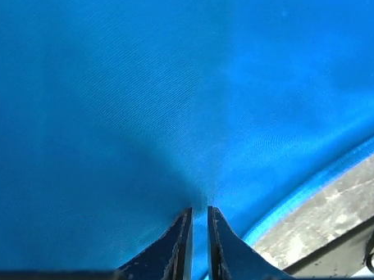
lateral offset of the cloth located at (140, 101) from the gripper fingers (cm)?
left: 2.0 centimeters
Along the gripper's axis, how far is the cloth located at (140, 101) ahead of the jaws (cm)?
1.2 centimeters
